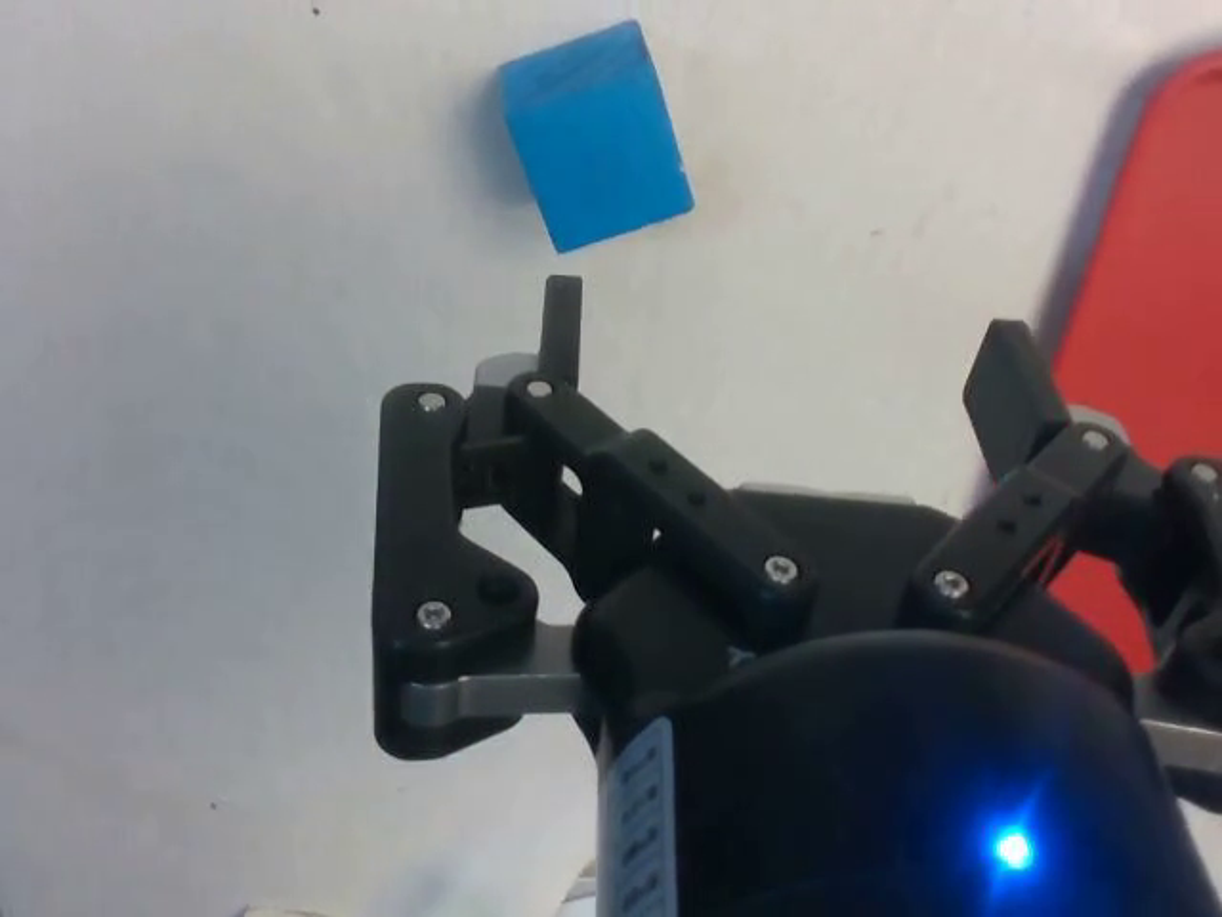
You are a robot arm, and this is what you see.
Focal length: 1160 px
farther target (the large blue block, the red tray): The red tray.
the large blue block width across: 0.048 m.
